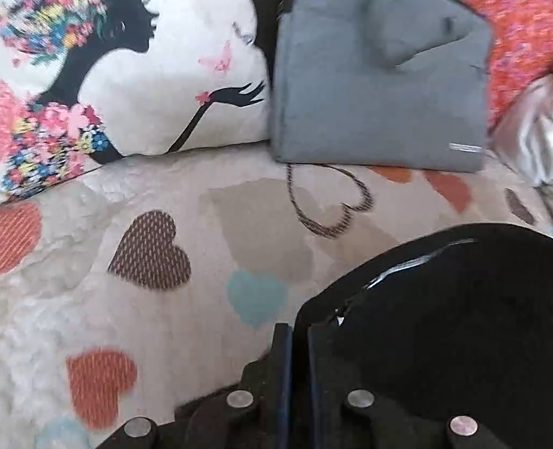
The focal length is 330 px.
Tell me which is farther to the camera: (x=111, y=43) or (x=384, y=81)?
(x=384, y=81)

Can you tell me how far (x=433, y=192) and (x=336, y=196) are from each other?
15.7 cm

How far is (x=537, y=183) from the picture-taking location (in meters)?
0.531

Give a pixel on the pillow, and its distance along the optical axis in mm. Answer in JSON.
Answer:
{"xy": [85, 62], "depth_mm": 243}

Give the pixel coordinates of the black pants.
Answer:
(462, 314)

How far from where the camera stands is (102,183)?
30.3 cm

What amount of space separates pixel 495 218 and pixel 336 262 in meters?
0.296

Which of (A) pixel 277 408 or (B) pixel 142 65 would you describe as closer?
(A) pixel 277 408

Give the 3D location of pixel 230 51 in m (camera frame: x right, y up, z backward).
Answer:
(-0.051, 0.181, -0.312)

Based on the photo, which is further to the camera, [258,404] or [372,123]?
[372,123]

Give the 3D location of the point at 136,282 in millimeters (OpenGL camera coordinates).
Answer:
(-117, -46, -255)

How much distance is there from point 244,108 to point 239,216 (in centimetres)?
12.1

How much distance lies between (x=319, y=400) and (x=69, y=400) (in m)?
0.208

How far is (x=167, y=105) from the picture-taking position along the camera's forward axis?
0.987 ft

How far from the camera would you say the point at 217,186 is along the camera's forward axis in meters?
0.342

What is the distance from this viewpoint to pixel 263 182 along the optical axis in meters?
0.361

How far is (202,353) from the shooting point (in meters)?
0.230

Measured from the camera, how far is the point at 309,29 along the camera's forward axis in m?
0.328

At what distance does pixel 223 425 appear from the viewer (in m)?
0.063
